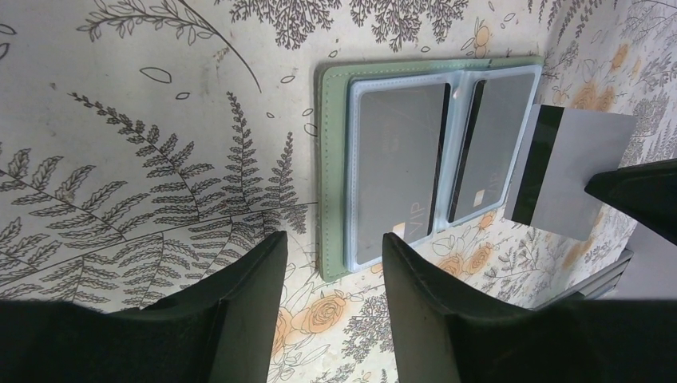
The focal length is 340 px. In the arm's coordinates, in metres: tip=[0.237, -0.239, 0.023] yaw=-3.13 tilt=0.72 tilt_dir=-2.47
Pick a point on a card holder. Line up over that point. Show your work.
Card holder: at (333, 159)
Where the gripper would land: (317, 223)
Error right in the picture ≈ 0.008 m
Error up in the picture ≈ 0.031 m
Picture right, in the arm's axes = (cos(yaw), sin(yaw)) = (cos(-3.13), sin(-3.13)) = (-1.000, -0.012)
Picture up, in the arm's axes = (-sin(yaw), cos(yaw)) = (0.012, -1.000)
Move = error right × picture right + error up × picture up = 0.008 × (-1.000, -0.012) + 0.031 × (0.012, -1.000) = (-0.008, -0.031) m
New position = tip + move = (0.237, -0.239) + (-0.008, -0.031) = (0.229, -0.270) m
Distance to move = √((-0.008)² + (-0.031)²) = 0.032 m
Already lined up (within 0.02 m)? 0.032 ≥ 0.02, so no
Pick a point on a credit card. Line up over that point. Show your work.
Credit card: at (571, 171)
Where the gripper would land: (317, 223)
Error right in the picture ≈ 0.164 m
Error up in the picture ≈ 0.002 m
Picture right, in the arm's axes = (cos(yaw), sin(yaw)) = (cos(-3.13), sin(-3.13)) = (-1.000, -0.012)
Picture up, in the arm's axes = (-sin(yaw), cos(yaw)) = (0.012, -1.000)
Move = error right × picture right + error up × picture up = 0.164 × (-1.000, -0.012) + 0.002 × (0.012, -1.000) = (-0.164, -0.004) m
New position = tip + move = (0.237, -0.239) + (-0.164, -0.004) = (0.073, -0.243) m
Distance to move = √((-0.164)² + (-0.004)²) = 0.164 m
Already lined up (within 0.02 m)? 0.164 ≥ 0.02, so no
